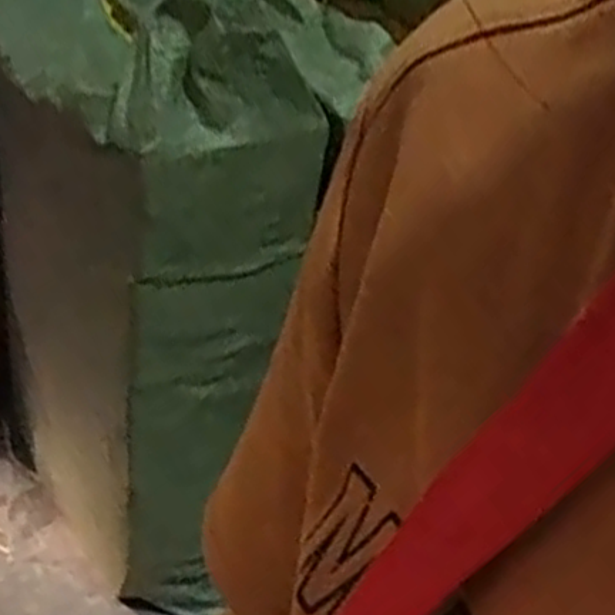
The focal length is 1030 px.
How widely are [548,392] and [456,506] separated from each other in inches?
1.05

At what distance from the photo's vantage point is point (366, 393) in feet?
0.73

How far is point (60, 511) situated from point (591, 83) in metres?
1.75

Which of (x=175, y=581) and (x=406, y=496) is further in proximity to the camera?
(x=175, y=581)

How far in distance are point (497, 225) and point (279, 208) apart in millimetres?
1031

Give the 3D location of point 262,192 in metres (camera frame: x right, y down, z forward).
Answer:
(-0.054, -0.132, 1.235)

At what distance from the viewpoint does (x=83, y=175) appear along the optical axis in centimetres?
122.7

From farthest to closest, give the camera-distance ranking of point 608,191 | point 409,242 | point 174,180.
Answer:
1. point 174,180
2. point 409,242
3. point 608,191

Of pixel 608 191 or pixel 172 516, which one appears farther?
pixel 172 516

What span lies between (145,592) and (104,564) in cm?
21.2

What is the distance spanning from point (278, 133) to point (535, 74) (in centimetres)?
101.1

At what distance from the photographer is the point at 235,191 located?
1214mm

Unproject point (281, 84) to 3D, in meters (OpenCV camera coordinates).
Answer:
(-0.031, -0.244, 1.183)

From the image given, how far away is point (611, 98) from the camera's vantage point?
20.4 centimetres

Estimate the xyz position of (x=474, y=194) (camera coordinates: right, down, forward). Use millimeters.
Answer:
(34, -22, 218)

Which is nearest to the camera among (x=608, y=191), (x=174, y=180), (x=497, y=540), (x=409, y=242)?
(x=497, y=540)

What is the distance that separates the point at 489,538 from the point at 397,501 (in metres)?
0.03

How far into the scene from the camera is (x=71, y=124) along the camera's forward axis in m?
1.17

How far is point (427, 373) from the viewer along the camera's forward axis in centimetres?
21.1

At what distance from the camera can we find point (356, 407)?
225 millimetres

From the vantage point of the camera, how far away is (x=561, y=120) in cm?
20.9

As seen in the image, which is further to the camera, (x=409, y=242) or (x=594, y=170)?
(x=409, y=242)

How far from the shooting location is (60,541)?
1762 mm
